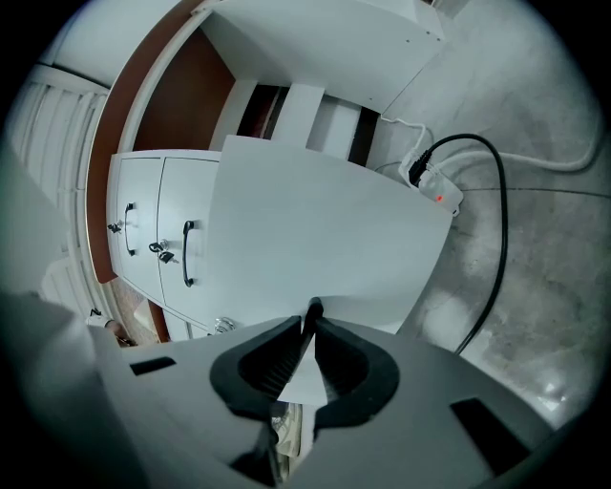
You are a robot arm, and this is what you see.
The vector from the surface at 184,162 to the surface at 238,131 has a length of 55.3 centimetres.
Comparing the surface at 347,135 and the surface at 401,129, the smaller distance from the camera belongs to the surface at 401,129.
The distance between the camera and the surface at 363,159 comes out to 62.4 centimetres.
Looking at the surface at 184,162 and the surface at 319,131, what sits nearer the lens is the surface at 184,162.
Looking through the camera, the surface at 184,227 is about 17.3 centimetres away.
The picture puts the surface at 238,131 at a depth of 52.3 centimetres.
